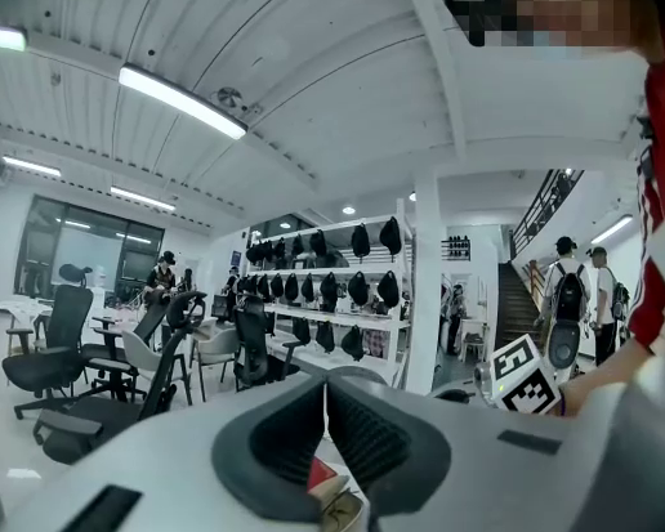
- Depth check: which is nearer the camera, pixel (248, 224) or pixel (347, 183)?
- Pixel (347, 183).
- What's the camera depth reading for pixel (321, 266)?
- 6.4 feet.
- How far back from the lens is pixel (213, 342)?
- 5.2 feet.
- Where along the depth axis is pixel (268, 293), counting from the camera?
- 7.0 feet.
